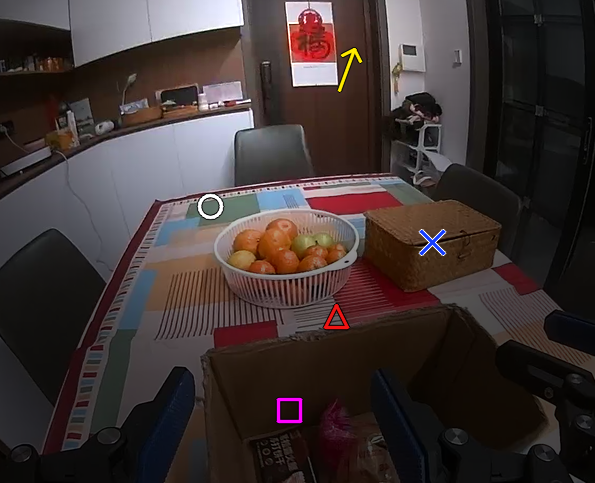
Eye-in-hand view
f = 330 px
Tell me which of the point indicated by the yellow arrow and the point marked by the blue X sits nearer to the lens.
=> The point marked by the blue X is the nearer one.
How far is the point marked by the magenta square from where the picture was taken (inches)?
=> I'd say 11.4in.
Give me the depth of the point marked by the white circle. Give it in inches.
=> 38.6in from the camera.
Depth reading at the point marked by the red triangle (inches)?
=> 19.4in or so.
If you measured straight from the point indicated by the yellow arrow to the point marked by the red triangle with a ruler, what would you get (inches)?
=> Best guess: 89.2in.
